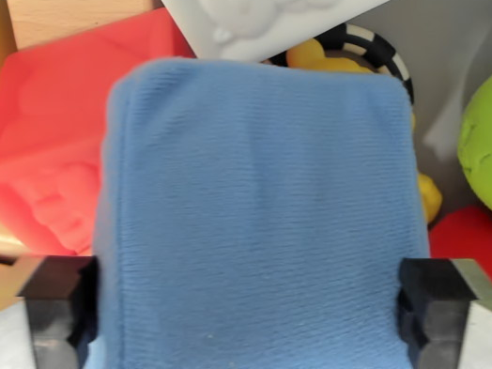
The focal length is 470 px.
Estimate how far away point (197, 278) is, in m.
0.090
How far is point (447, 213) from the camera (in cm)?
19.5
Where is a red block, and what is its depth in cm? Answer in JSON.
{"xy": [32, 158], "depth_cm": 11.8}
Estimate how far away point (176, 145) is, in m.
0.095
